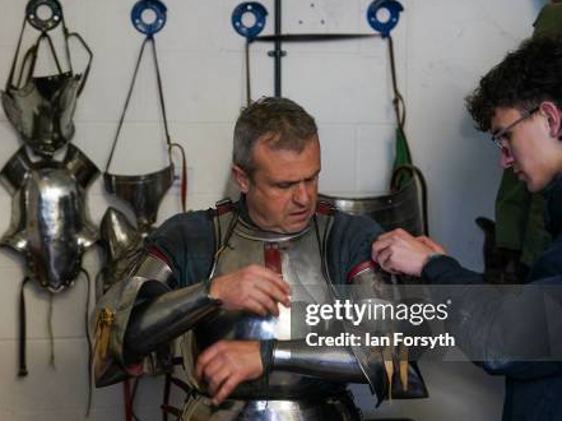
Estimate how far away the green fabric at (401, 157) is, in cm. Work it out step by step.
Edges: (400, 126), (395, 189)
True size ≈ 21.6 cm
Size in the image = √((400 − 395)² + (189 − 126)²) = 63 px
Focal length ≈ 870 px
Distance = focal length × true size / size in the image = 870 × 21.6 / 63 = 298.3 cm
